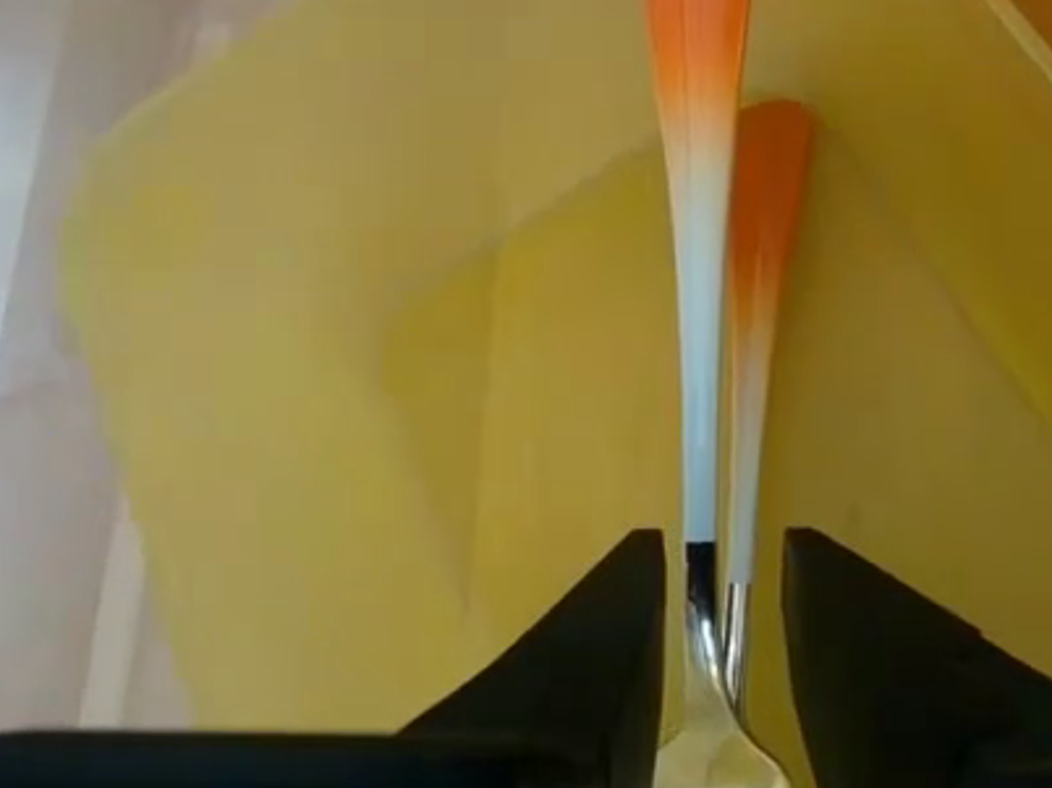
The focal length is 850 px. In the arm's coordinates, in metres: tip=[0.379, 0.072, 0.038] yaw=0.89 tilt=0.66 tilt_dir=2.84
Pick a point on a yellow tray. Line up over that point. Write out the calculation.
Yellow tray: pixel (320, 383)
Where the gripper would land: (764, 581)
Offset right in the image ≈ -0.097 m
Offset up in the image ≈ 0.045 m
Image right, in the arm's axes = (cos(yaw), sin(yaw)) = (cos(0.89), sin(0.89)) = (0.629, 0.777)
Image up, in the arm's axes = (-sin(yaw), cos(yaw)) = (-0.777, 0.629)
Move = offset right × image right + offset up × image up = -0.097 × (0.629, 0.777) + 0.045 × (-0.777, 0.629) = (-0.096, -0.047) m
Goal = tip + move = (0.379, 0.072) + (-0.096, -0.047) = (0.283, 0.025) m
Length of the move = √((-0.096)² + (-0.047)²) = 0.107 m
Already lined up (within 0.02 m)? 0.107 ≥ 0.02, so no
